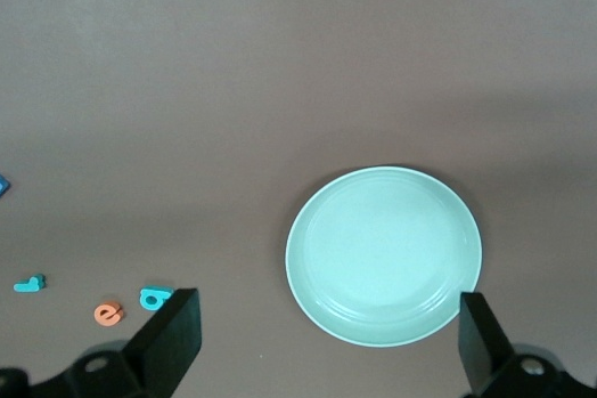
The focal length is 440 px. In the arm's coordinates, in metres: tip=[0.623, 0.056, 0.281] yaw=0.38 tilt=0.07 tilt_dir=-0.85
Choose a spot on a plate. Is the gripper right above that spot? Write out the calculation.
Plate: at (384, 244)
Where the gripper would land: (342, 148)
Error right in the image ≈ 0.042 m
Error up in the image ≈ -0.103 m
Image right, in the arm's axes = (cos(yaw), sin(yaw)) = (cos(0.38), sin(0.38)) = (0.929, 0.371)
Image up, in the arm's axes = (-sin(yaw), cos(yaw)) = (-0.371, 0.929)
Move = error right × image right + error up × image up = 0.042 × (0.929, 0.371) + (-0.103) × (-0.371, 0.929) = (0.077, -0.080) m
Target = tip + move = (0.623, 0.056) + (0.077, -0.080) = (0.700, -0.024) m
Distance to move = √(0.077² + (-0.080)²) = 0.111 m
Lined up (within 0.02 m)? 0.111 ≥ 0.02, so no
